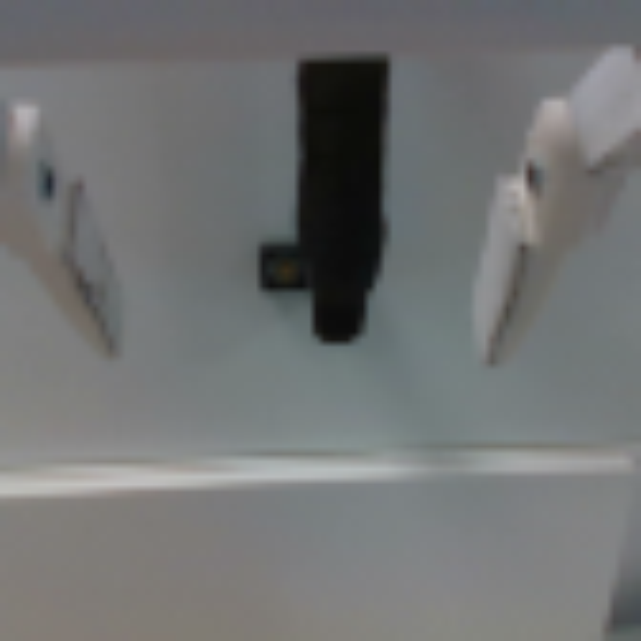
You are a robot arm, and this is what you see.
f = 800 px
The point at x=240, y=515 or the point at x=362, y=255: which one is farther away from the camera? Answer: The point at x=240, y=515.
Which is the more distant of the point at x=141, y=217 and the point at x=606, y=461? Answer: The point at x=606, y=461.
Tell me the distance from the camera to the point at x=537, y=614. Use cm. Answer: 42 cm.
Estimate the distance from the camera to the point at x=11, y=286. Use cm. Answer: 34 cm.
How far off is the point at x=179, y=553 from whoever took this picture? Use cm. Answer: 38 cm.
